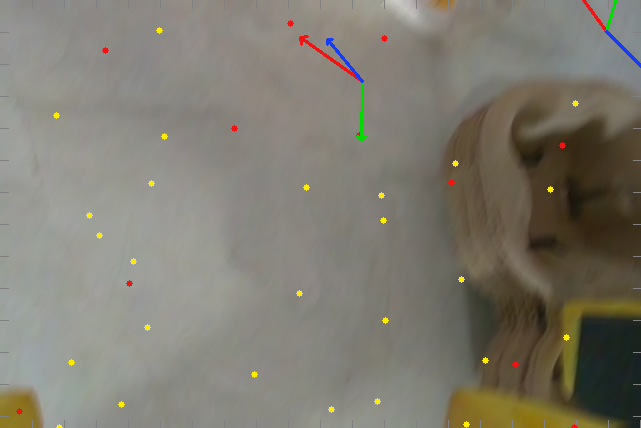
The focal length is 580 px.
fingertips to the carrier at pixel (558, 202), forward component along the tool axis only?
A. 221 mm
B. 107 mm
A.

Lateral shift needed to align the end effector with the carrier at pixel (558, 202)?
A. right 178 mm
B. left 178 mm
A.

